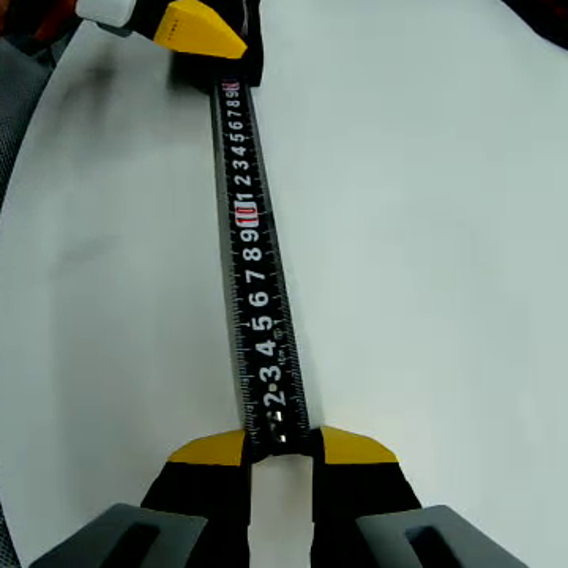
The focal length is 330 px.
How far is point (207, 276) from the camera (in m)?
0.15
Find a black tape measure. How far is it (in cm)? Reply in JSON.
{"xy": [264, 336], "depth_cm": 11.8}
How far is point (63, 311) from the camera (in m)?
0.15
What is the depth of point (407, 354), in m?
0.14
